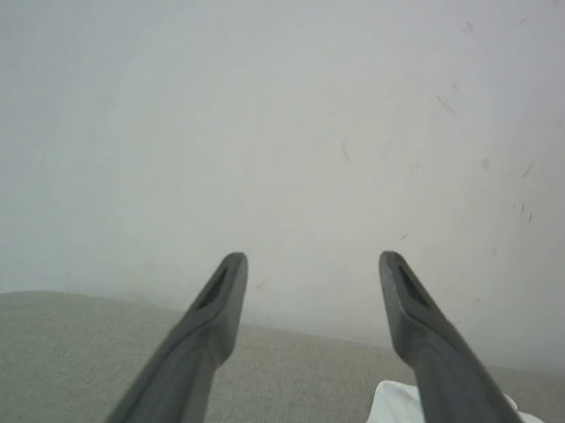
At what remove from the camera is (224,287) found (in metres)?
0.09

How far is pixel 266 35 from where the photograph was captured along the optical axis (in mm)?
442

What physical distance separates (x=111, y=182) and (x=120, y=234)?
80 millimetres

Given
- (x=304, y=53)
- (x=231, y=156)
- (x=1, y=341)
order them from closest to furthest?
1. (x=1, y=341)
2. (x=304, y=53)
3. (x=231, y=156)

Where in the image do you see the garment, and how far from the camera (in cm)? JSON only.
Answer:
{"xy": [396, 421], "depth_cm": 28.7}

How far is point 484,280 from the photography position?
0.50m

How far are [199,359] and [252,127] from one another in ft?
1.41

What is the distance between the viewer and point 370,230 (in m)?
0.50

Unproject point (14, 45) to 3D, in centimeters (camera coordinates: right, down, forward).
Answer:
(-35.0, -21.9, 47.6)

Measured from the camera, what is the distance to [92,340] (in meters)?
0.36

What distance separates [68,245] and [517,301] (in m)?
0.71

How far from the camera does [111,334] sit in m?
0.38

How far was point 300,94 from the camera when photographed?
1.500 ft

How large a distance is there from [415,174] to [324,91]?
0.17 metres

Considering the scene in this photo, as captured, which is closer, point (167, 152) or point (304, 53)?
point (304, 53)

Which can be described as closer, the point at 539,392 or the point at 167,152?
the point at 539,392

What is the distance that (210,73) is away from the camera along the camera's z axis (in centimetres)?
46.3

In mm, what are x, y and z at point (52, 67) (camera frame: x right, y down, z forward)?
(-302, -190, 480)
